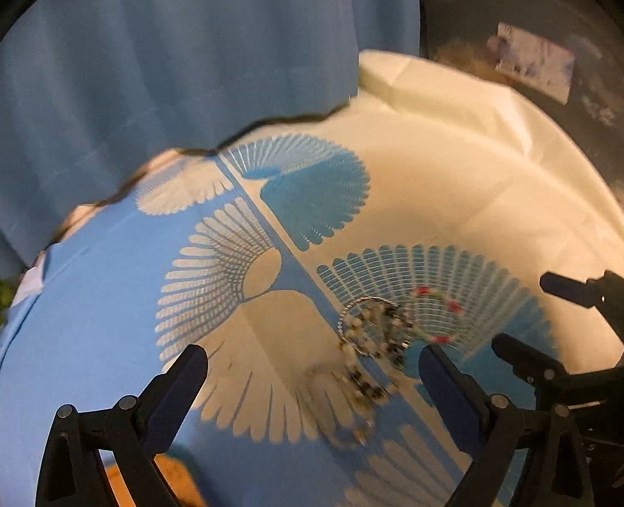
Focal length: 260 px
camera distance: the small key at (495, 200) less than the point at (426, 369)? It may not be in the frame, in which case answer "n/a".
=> n/a
Find a patterned cloth and give the pixel. It may not be in the frame, in which case answer "n/a".
=> (104, 281)
Does the photo show a blue curtain?
=> Yes
